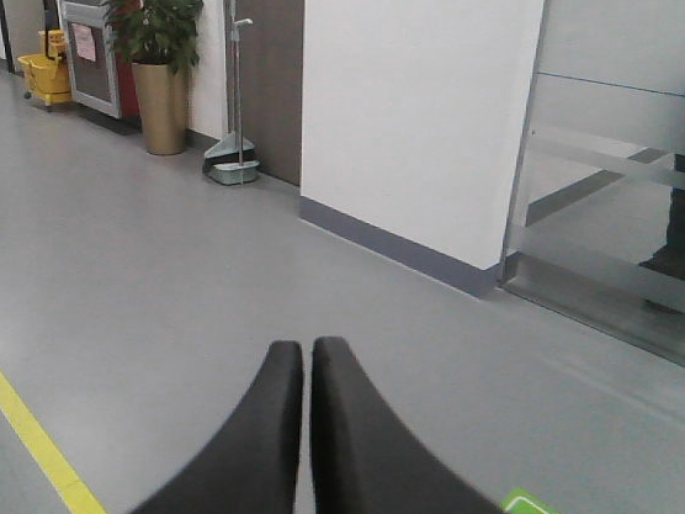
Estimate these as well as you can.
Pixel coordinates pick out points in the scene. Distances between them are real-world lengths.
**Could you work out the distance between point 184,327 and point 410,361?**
The straight-line distance between point 184,327 and point 410,361 is 0.723 meters.

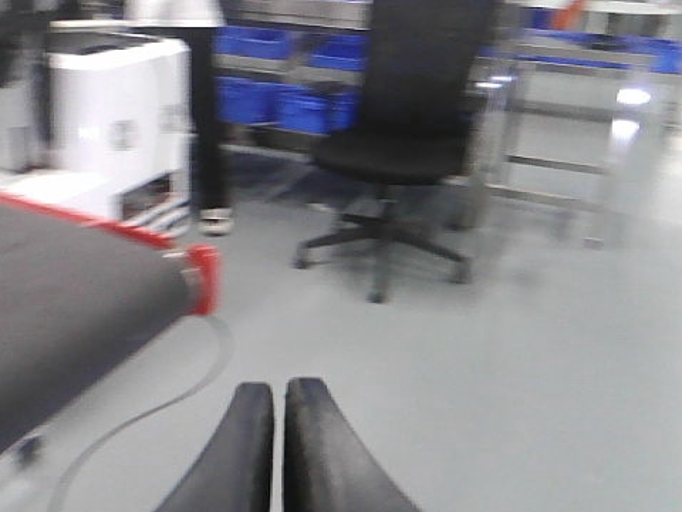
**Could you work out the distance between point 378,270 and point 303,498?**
The straight-line distance between point 378,270 and point 303,498 is 2.464 meters.

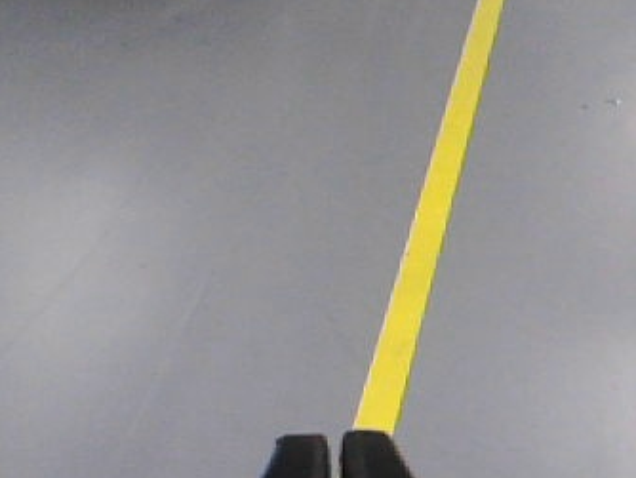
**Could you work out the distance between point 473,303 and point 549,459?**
The straight-line distance between point 473,303 and point 549,459 is 0.286 meters.

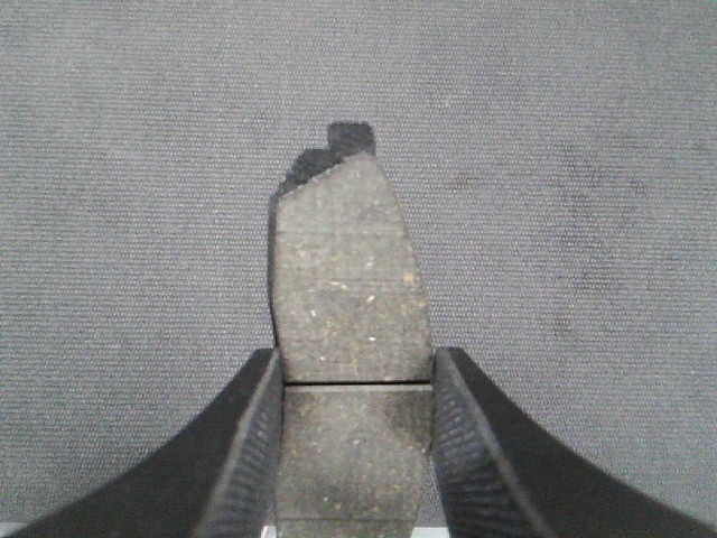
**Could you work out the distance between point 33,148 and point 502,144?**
The straight-line distance between point 33,148 and point 502,144 is 0.224 meters.

